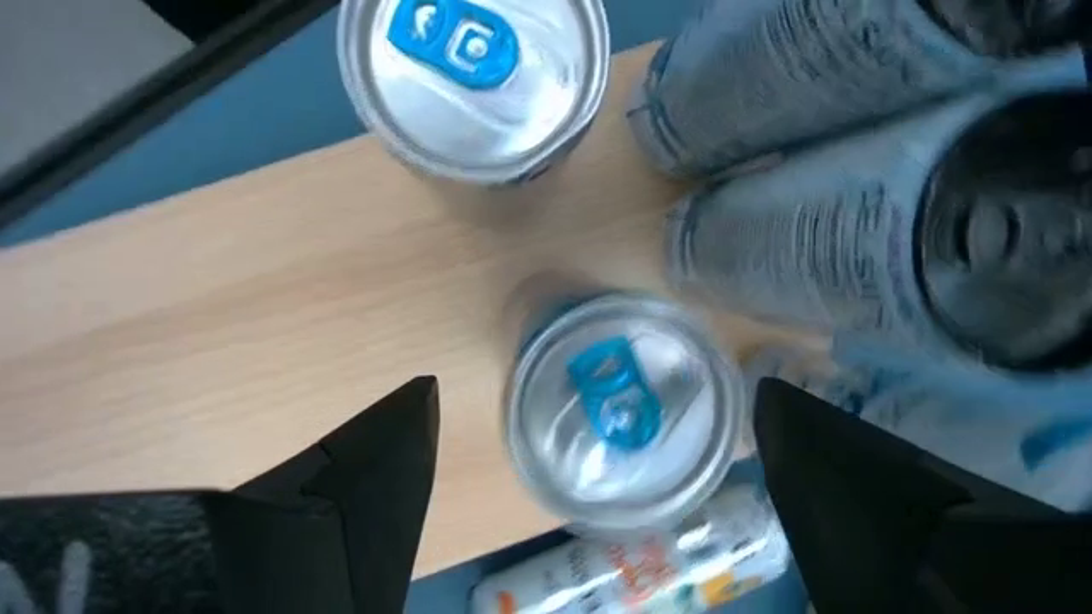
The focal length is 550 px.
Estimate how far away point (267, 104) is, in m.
0.264
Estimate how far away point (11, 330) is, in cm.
22.2
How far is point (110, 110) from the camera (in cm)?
25.8
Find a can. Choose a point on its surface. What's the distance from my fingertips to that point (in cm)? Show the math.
Where the fingertips would meet: pixel (607, 401), depth ≈ 10.9 cm
Can: pixel (475, 75), depth ≈ 10.1 cm
Ahead = object depth - fingertip depth = 10.1 - 10.9 = -0.8 cm
Right of the fingertips ≈ -2.5 cm
Down from the fingertips ≈ -6.1 cm
Straight-line distance = √(ahead² + right² + down²) = √((-0.8)² + (-2.5)² + (-6.1)²) = 6.6 cm
